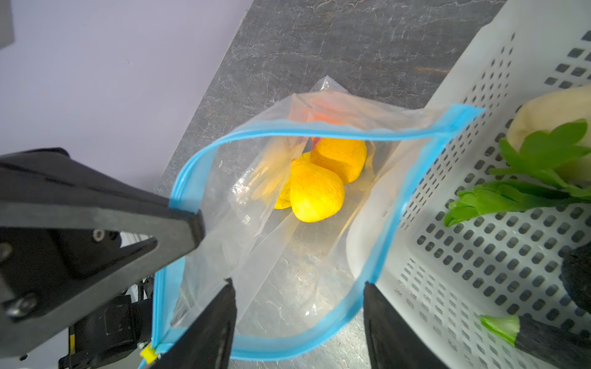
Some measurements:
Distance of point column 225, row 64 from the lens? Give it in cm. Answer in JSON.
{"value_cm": 47.9}
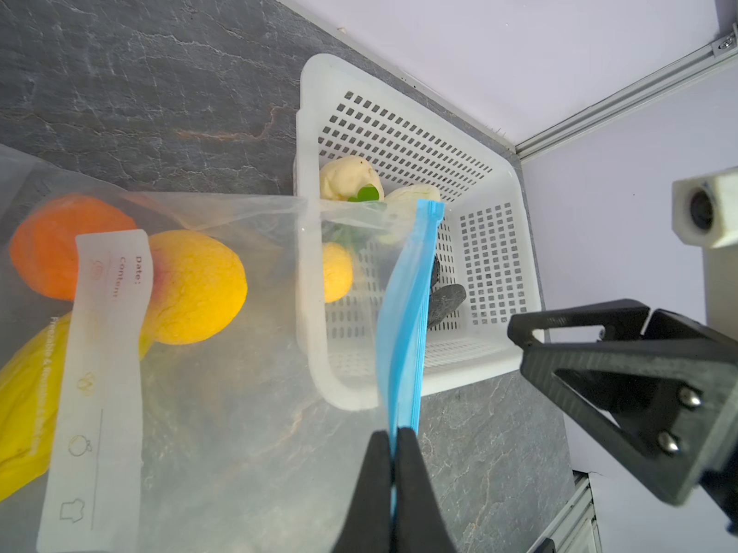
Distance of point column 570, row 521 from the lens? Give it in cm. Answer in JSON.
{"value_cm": 58.1}
